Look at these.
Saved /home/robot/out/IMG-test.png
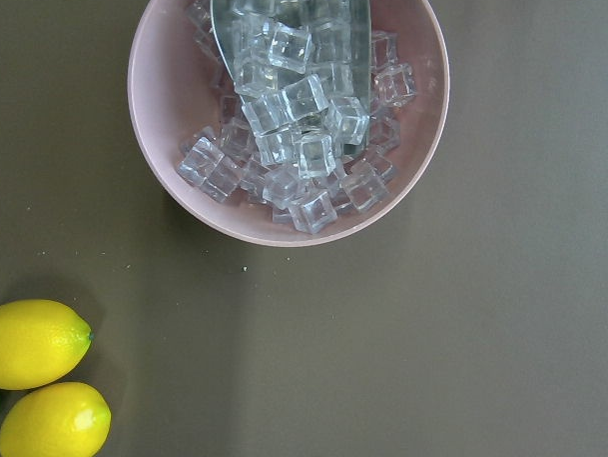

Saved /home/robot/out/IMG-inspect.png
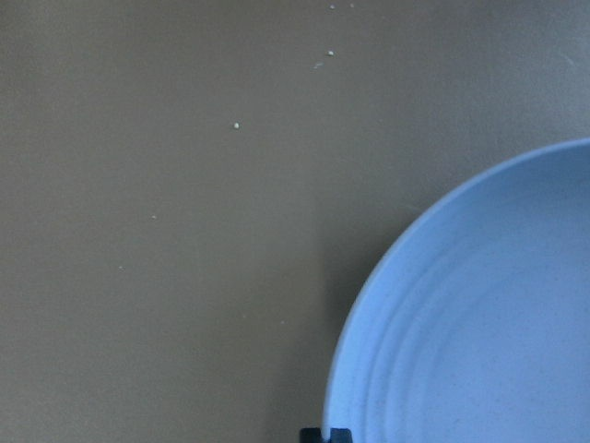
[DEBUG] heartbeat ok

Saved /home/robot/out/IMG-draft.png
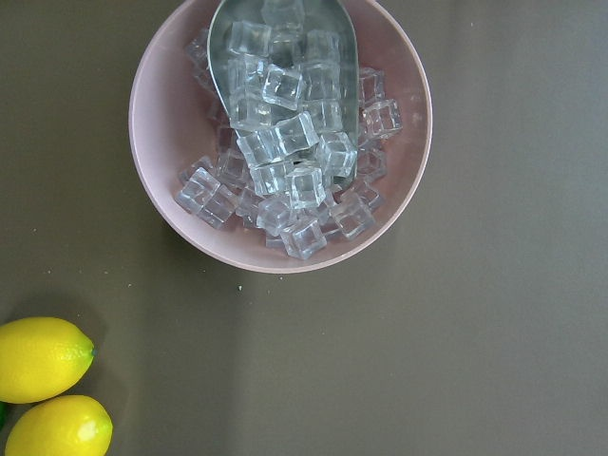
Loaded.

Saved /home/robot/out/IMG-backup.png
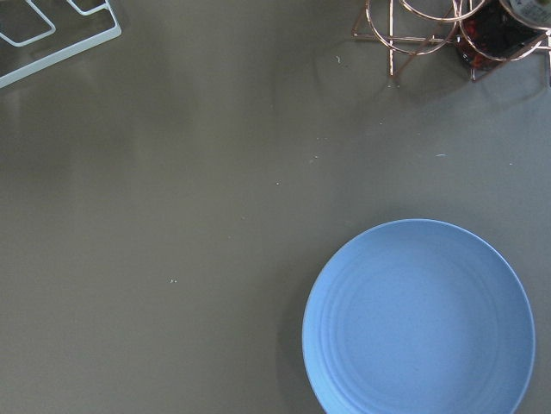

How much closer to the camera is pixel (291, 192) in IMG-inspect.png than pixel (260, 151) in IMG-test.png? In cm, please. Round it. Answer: 13 cm
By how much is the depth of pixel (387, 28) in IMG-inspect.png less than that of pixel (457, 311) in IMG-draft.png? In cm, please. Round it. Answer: 21 cm
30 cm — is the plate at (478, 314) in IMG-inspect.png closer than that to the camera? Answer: yes
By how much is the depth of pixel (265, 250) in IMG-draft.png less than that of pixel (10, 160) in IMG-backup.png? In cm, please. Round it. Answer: 8 cm
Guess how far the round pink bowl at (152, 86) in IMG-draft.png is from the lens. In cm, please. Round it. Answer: 30 cm
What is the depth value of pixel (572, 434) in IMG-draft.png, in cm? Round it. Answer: 39 cm
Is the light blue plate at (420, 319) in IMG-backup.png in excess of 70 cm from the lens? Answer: no
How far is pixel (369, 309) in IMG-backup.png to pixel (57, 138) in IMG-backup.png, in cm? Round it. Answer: 36 cm
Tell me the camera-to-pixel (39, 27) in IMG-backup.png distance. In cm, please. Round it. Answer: 41 cm
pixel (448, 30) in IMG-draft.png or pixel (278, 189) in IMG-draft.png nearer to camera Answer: pixel (278, 189) in IMG-draft.png
